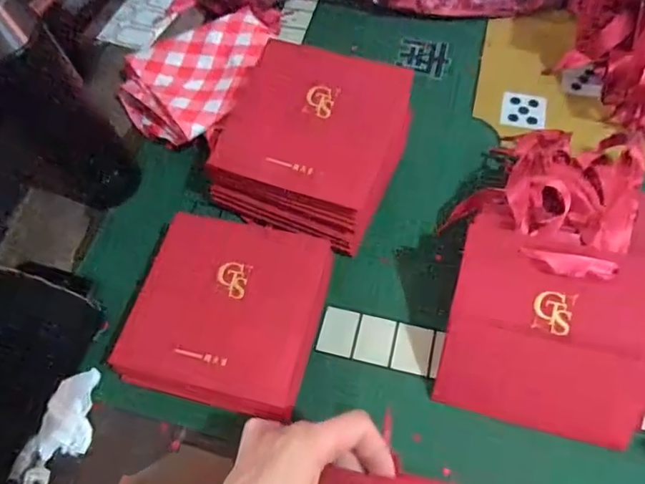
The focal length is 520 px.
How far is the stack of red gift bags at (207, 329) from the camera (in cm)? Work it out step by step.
Edges: (140, 288), (315, 336)
Actual size ≈ 14.8 cm
Apparent size = √((315 − 140)² + (336 − 288)²) = 181 px
Distance from the camera = focal length × actual size ÷ apparent size = 520 × 14.8 ÷ 181 = 42.5 cm
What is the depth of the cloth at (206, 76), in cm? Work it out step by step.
Edges: (121, 103), (276, 31)
Actual size ≈ 18.3 cm
Apparent size = √((276 − 121)² + (103 − 31)²) = 171 px
Distance from the camera = focal length × actual size ÷ apparent size = 520 × 18.3 ÷ 171 = 55.6 cm
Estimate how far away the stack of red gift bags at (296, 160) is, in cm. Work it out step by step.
Edges: (338, 54), (276, 227)
Actual size ≈ 16.6 cm
Apparent size = √((338 − 276)² + (227 − 54)²) = 184 px
Distance from the camera = focal length × actual size ÷ apparent size = 520 × 16.6 ÷ 184 = 46.9 cm
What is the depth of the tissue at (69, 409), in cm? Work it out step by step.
Edges: (96, 368), (43, 461)
Actual size ≈ 8.3 cm
Apparent size = √((96 − 43)² + (461 − 368)²) = 107 px
Distance from the camera = focal length × actual size ÷ apparent size = 520 × 8.3 ÷ 107 = 40.3 cm
